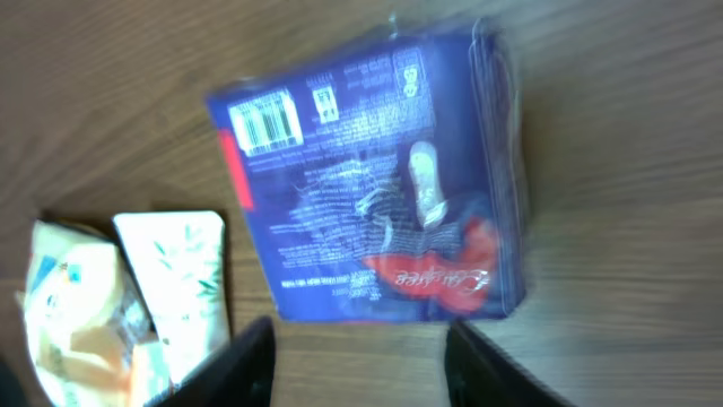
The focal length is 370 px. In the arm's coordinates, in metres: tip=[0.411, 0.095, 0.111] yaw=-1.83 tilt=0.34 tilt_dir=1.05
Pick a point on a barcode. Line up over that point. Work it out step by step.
Barcode: at (269, 124)
Where the gripper would land: (427, 199)
Gap right in the picture: about -0.055 m
Gap up in the picture: about 0.044 m
Picture right, in the arm's axes = (cos(yaw), sin(yaw)) = (cos(-1.83), sin(-1.83)) = (-0.256, -0.967)
Picture up, in the arm's axes = (-sin(yaw), cos(yaw)) = (0.967, -0.256)
Move = gap right * picture right + gap up * picture up = -0.055 * (-0.256, -0.967) + 0.044 * (0.967, -0.256) = (0.057, 0.042) m
New position = tip + move = (0.411, 0.095) + (0.057, 0.042) = (0.468, 0.137) m
Length of the move = sqrt(0.057^2 + 0.042^2) = 0.071 m
Lined up already (within 0.02 m)? 0.071 >= 0.02, so no
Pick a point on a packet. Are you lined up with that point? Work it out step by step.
Packet: at (86, 317)
Where the gripper would land: (427, 199)
Gap right in the picture: about -0.236 m
Gap up in the picture: about -0.106 m
Picture right, in the arm's axes = (cos(yaw), sin(yaw)) = (cos(-1.83), sin(-1.83)) = (-0.256, -0.967)
Picture up, in the arm's axes = (-sin(yaw), cos(yaw)) = (0.967, -0.256)
Move = gap right * picture right + gap up * picture up = -0.236 * (-0.256, -0.967) + (-0.106) * (0.967, -0.256) = (-0.042, 0.255) m
New position = tip + move = (0.411, 0.095) + (-0.042, 0.255) = (0.369, 0.350) m
Length of the move = sqrt((-0.042)^2 + 0.255^2) = 0.258 m
Lined up (within 0.02 m)? 0.258 >= 0.02, so no
